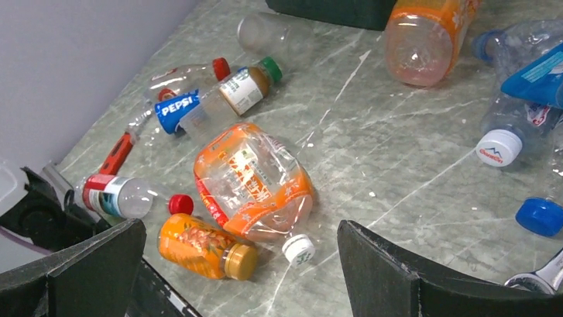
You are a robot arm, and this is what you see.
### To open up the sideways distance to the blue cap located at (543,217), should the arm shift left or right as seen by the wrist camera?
Left.

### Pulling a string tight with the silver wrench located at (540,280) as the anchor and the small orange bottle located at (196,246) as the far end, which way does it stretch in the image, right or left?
Left.

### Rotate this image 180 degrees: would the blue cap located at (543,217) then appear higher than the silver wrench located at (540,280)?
No.

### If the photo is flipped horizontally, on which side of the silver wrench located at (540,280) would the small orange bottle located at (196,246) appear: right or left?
Right.

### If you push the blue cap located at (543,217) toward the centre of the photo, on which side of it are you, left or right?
Right.

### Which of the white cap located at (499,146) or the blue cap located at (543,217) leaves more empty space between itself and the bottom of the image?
The white cap.

